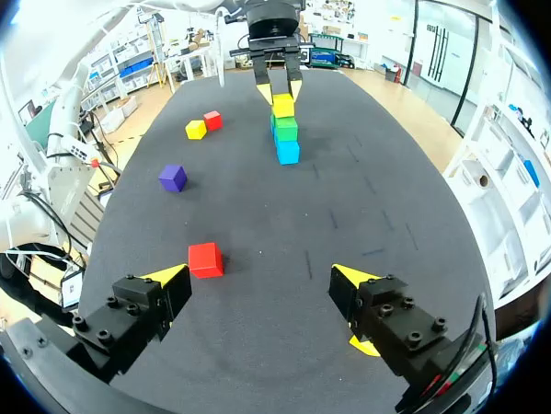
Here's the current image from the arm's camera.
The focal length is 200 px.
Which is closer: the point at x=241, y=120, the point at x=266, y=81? point at x=266, y=81
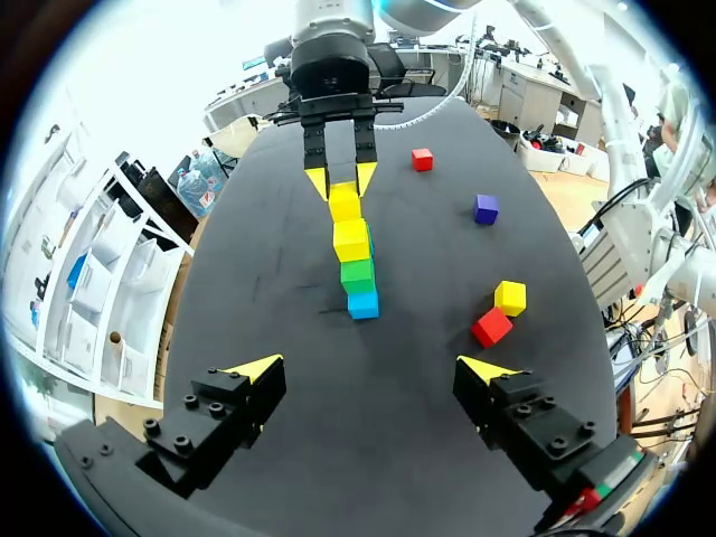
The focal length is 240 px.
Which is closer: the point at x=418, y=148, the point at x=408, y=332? point at x=408, y=332
